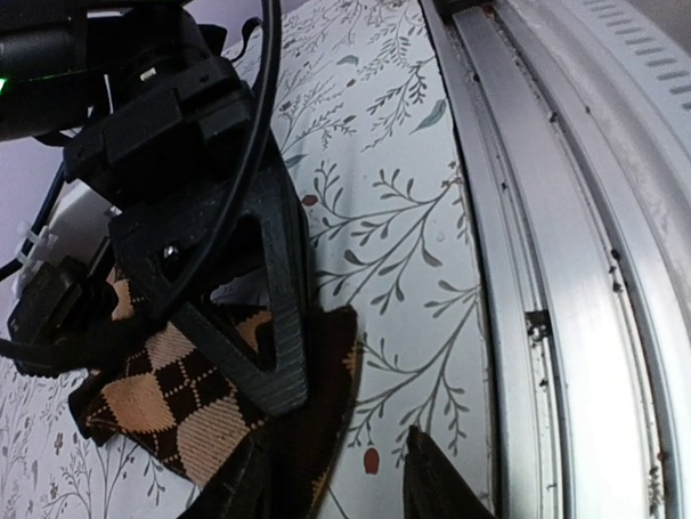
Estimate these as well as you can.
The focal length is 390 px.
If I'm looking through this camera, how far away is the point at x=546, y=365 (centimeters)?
10.1cm
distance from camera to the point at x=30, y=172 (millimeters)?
580mm
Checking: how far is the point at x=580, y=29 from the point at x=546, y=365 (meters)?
0.181m
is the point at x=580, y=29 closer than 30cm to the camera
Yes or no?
yes
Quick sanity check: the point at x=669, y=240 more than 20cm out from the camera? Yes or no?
no
